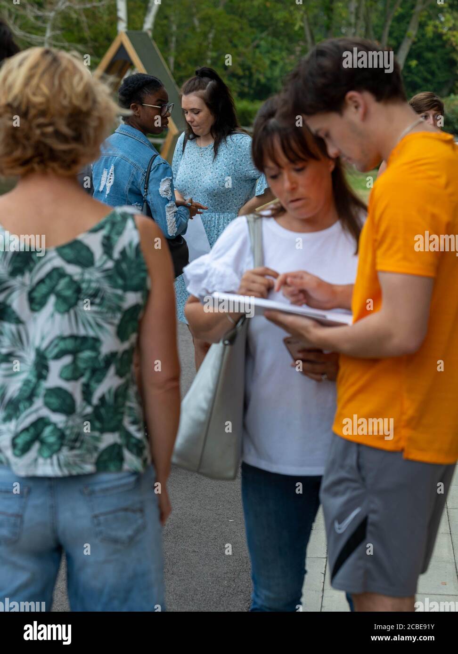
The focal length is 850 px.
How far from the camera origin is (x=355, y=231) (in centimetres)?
233

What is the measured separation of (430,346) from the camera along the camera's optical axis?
196 cm

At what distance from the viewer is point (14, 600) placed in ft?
6.00

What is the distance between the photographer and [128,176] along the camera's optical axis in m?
4.52

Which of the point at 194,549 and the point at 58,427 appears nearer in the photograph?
the point at 58,427

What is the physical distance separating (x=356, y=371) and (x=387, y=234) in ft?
1.24

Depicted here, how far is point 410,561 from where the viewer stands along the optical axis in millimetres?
2043

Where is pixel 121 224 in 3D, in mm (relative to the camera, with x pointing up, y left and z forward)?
(217, 227, 1789)

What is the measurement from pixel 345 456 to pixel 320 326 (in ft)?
1.06

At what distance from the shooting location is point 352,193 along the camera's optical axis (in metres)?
2.38

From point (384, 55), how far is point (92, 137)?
748 mm

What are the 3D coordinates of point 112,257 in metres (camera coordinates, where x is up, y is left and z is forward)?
(0.15, 0.24, 1.77)

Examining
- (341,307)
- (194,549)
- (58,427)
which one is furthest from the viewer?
(194,549)

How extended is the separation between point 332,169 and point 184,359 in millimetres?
5378

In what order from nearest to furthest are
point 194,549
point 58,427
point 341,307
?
point 58,427
point 341,307
point 194,549

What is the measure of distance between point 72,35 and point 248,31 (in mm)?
8185

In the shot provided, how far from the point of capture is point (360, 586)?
6.78 ft

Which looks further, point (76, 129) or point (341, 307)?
point (341, 307)

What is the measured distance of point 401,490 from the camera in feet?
6.57

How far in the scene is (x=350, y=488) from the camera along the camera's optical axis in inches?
81.3

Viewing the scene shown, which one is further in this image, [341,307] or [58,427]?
[341,307]

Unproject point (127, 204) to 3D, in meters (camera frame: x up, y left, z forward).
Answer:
(0.66, 0.54, 4.54)

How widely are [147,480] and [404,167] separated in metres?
0.90
